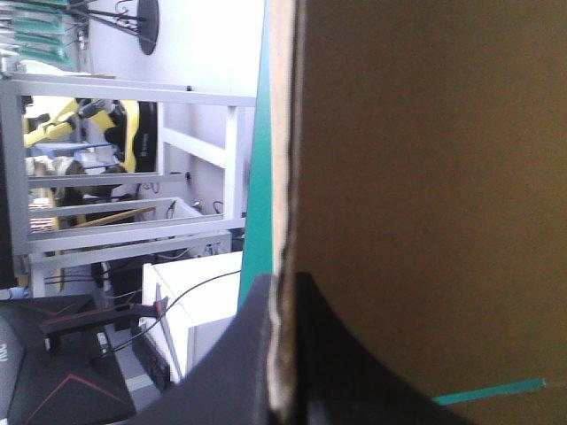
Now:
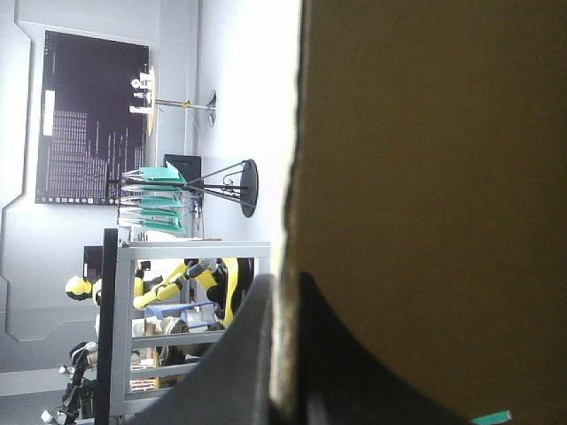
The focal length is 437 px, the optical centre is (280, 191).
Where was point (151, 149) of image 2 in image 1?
out of view
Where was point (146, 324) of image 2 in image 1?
[36, 163]
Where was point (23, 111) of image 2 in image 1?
out of view
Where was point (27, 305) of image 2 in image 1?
out of view
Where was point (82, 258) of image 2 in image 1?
out of view
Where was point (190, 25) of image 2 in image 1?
out of view
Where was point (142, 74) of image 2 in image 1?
out of view
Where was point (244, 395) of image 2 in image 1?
on the gripper
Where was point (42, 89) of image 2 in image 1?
out of view
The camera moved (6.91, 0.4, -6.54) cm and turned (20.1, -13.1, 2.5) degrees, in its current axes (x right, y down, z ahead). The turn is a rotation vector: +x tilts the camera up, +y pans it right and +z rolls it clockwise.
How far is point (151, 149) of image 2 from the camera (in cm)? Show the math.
Same point in image 1: out of view, so can't triangulate
Estimated depth ≈ 613.5 cm
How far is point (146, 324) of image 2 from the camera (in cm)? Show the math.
Same point in image 1: (36, 163)
Lens distortion: small
With the camera's turn undone = (36, 163) rotated by (-20.1, 13.1, -2.5) degrees = (150, 324)
Parallax in x = 150 − 146 = 4 px, too small to triangulate
Estimated depth ≈ 485.1 cm
